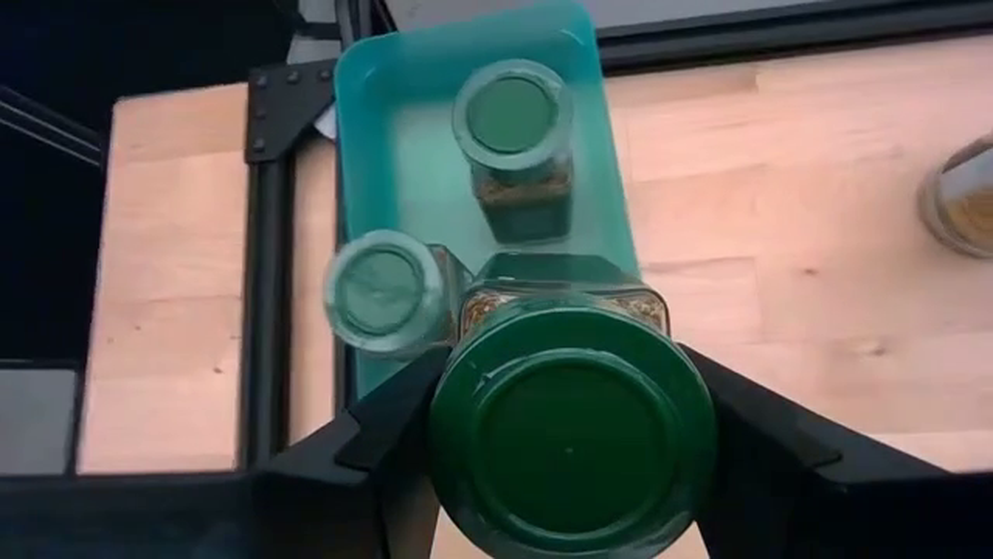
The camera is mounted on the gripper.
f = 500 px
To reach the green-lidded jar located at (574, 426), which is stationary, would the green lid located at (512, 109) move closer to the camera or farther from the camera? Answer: closer
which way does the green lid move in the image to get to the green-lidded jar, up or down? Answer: down
